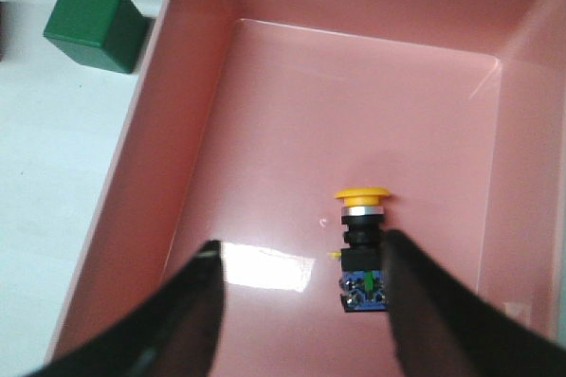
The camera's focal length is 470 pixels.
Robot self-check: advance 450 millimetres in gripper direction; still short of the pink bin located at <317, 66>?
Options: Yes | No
No
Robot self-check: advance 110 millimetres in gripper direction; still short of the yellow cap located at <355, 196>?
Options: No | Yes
Yes
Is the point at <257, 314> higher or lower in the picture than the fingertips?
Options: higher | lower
lower
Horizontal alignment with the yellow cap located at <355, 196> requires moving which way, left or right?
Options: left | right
right
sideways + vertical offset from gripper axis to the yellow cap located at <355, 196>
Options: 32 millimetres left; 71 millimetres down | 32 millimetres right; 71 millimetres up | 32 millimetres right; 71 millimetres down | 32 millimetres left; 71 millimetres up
32 millimetres right; 71 millimetres down
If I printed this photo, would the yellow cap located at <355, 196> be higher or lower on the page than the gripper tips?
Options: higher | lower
higher
